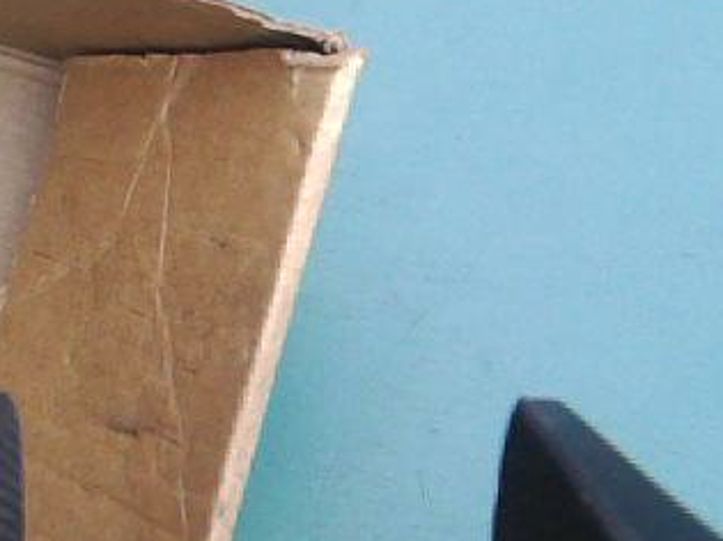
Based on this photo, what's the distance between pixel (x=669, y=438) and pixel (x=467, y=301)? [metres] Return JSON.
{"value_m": 0.06}
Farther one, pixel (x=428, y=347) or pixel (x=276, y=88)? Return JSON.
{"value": "pixel (x=428, y=347)"}
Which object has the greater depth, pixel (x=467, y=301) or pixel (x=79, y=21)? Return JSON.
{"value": "pixel (x=467, y=301)"}
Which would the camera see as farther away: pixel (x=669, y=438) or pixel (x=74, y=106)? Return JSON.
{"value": "pixel (x=669, y=438)"}
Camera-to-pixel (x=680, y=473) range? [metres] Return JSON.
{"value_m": 0.32}
